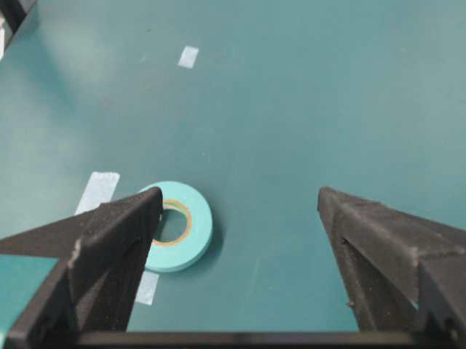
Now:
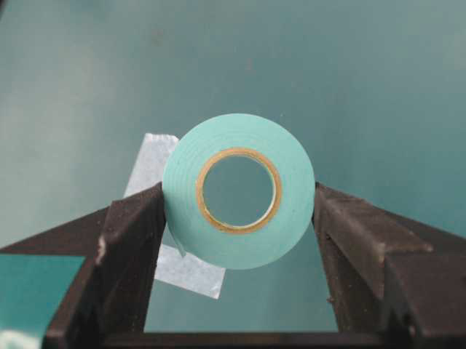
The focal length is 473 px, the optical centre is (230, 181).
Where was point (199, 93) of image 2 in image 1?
[136, 140]
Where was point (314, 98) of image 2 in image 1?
[229, 140]
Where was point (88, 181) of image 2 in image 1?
[42, 212]
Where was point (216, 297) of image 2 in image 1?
[149, 302]
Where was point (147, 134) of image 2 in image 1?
[93, 173]
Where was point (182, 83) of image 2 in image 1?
[123, 134]
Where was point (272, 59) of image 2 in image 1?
[195, 113]
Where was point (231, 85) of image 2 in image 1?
[162, 133]
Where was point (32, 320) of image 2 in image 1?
on the gripper
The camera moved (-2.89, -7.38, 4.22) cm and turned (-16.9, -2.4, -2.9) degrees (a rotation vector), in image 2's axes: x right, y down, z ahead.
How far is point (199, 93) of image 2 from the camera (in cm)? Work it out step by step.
In image 1: (136, 140)
Lens distortion: small
Corrected for the turn = (136, 140) rotated by (16.9, 2.4, 2.9) degrees = (156, -12)
Shift in y = -12 - 93 = -105 px
Pixels from centre = -12 - 181 = -193 px
Depth = (focal length * move down - pixels from centre * move ahead) / shift = (473 * (-7.38) - (-193) * 4.22) / (-105) = (-3490.74 - (-814.46)) / (-105) = -2676.28 / (-105) = 25.5 cm
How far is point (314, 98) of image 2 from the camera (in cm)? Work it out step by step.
In image 1: (229, 140)
Lens distortion: small
Corrected for the turn = (229, 140) rotated by (16.9, 2.4, 2.9) degrees = (256, -8)
Shift in y = -8 - 98 = -106 px
Pixels from centre = -8 - 181 = -189 px
Depth = (focal length * move down - pixels from centre * move ahead) / shift = (473 * (-7.38) - (-189) * 4.22) / (-106) = (-3490.74 - (-797.58)) / (-106) = -2693.16 / (-106) = 25.4 cm
